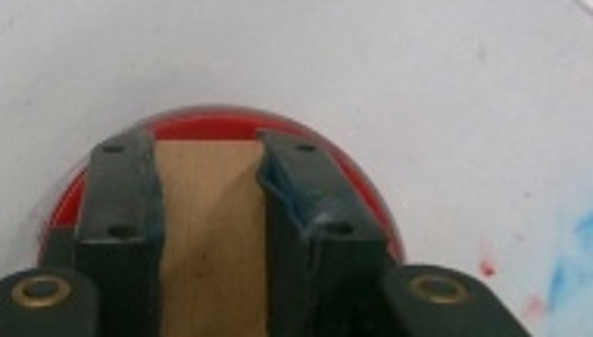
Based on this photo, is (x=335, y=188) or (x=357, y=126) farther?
(x=357, y=126)

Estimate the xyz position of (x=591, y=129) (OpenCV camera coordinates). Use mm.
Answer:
(67, -8, 174)

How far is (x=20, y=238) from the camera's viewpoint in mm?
150

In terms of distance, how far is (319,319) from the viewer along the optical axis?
0.280 ft

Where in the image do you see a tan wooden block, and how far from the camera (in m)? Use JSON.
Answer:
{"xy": [213, 269], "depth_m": 0.101}

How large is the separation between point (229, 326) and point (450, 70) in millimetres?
98

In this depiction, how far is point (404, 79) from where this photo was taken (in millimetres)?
172

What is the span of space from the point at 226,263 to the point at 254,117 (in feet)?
0.180

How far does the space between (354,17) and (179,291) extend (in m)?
0.098

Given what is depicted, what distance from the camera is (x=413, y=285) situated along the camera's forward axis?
0.083m

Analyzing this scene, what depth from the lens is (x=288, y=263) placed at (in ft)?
0.301

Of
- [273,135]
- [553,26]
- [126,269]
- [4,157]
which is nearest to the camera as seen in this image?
[126,269]

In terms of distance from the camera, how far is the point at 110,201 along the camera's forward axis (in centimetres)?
8.7

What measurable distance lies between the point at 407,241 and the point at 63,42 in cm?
9.5

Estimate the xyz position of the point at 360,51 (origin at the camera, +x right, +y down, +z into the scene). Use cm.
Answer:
(1.4, -2.8, 17.2)

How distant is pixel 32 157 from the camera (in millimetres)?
155

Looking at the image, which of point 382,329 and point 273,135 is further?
point 273,135

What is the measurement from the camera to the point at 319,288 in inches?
3.34
